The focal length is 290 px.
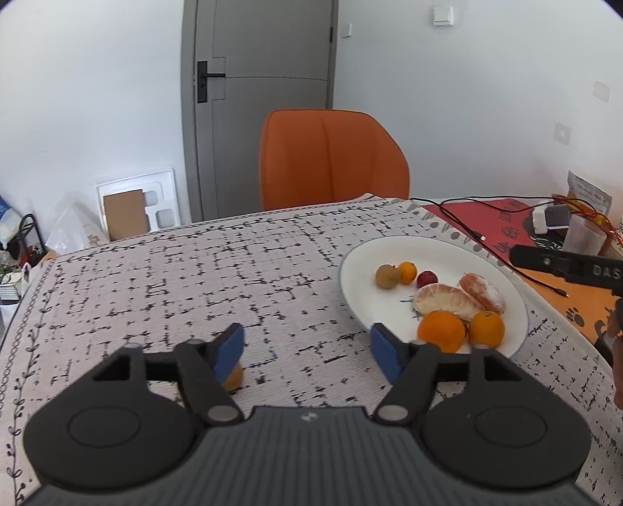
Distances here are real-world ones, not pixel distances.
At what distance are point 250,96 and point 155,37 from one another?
659mm

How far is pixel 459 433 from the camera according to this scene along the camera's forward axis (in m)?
0.05

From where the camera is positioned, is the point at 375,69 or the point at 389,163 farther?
the point at 375,69

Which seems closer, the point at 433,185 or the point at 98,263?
the point at 98,263

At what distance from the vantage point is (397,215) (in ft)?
1.58

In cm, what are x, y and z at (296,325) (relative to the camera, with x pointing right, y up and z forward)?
(-1.2, -6.1, 26.6)

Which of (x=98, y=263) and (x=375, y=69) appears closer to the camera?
(x=98, y=263)

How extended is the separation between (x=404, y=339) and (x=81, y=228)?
1.55 meters

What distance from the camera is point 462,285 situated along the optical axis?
11.39 inches

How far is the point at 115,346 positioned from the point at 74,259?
225mm

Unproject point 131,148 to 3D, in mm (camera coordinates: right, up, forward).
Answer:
(-949, 596, 1253)

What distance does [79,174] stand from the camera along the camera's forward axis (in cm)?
116.5

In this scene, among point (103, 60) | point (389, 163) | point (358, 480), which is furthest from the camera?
point (103, 60)

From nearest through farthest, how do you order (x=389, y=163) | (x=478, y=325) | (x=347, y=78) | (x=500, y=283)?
(x=478, y=325) → (x=500, y=283) → (x=389, y=163) → (x=347, y=78)

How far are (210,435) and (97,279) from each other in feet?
1.17

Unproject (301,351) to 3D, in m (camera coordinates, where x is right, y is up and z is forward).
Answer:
(-0.007, -0.079, 0.242)

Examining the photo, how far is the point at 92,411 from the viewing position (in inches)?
1.89

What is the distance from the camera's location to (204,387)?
0.224 ft

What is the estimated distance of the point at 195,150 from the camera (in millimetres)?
1415

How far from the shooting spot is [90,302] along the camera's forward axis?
10.37 inches

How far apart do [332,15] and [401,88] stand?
0.79m

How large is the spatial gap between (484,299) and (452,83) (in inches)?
37.93

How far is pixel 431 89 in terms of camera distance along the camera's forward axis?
36.64 inches
